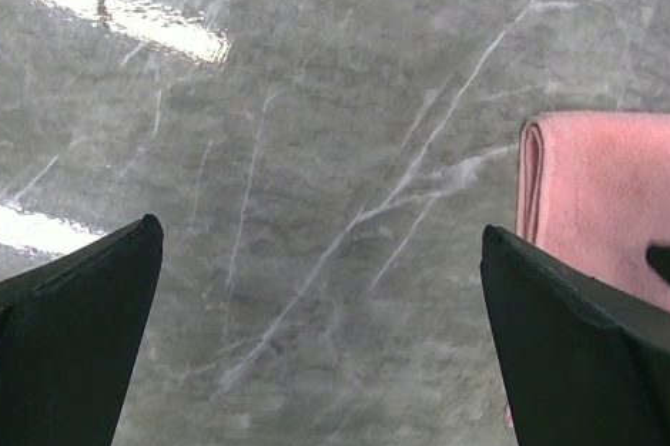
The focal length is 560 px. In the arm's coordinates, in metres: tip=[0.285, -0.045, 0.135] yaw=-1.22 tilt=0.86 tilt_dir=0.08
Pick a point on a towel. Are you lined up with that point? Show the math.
Towel: at (615, 185)
Going straight down, the gripper lands at: (254, 189)
Error right in the picture ≈ 0.192 m
Error up in the picture ≈ 0.000 m
Picture right, in the arm's axes = (cos(yaw), sin(yaw)) = (cos(-1.22), sin(-1.22)) = (0.344, -0.939)
Picture up, in the arm's axes = (-sin(yaw), cos(yaw)) = (0.939, 0.344)
Move = error right · picture right + error up · picture up = 0.192 · (0.344, -0.939) + 0.000 · (0.939, 0.344) = (0.066, -0.180) m
Goal = tip + move = (0.285, -0.045) + (0.066, -0.180) = (0.351, -0.225) m
Length of the move = √(0.066² + (-0.180)²) = 0.192 m
Lined up (within 0.02 m)? 0.192 ≥ 0.02, so no
